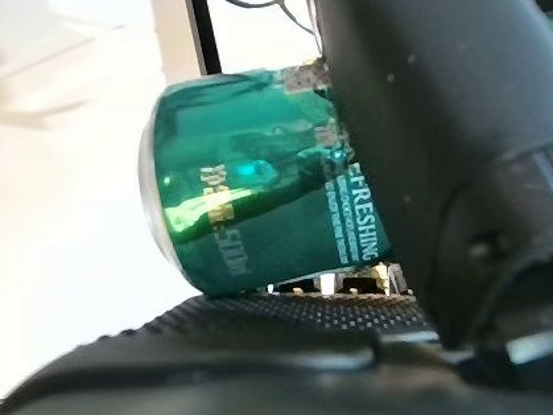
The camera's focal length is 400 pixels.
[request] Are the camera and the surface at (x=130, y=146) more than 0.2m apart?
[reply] yes
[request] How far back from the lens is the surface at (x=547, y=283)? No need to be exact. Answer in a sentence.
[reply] The camera's distance to the surface at (x=547, y=283) comes out to 0.05m.
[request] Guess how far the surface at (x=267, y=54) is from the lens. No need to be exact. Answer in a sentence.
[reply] Seen from the camera, the surface at (x=267, y=54) lies at a depth of 0.35m.
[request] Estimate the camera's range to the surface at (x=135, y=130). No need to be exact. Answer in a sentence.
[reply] Seen from the camera, the surface at (x=135, y=130) lies at a depth of 0.39m.
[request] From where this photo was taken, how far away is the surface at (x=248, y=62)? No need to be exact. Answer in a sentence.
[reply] In this image, the depth of the surface at (x=248, y=62) is roughly 0.35m.
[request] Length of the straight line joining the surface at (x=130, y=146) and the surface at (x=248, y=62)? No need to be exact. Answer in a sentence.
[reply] The surface at (x=130, y=146) and the surface at (x=248, y=62) sit about 0.14m from each other.
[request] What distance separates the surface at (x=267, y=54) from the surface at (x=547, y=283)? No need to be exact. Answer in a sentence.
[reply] In the real scene, the surface at (x=267, y=54) and the surface at (x=547, y=283) are separated by 0.34m, point to point.
